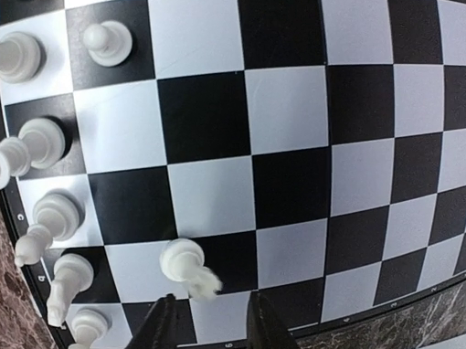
**Question:** Can the camera see the white pawn right now? Write 1 for yes and 0 for no.
**Answer:** 1

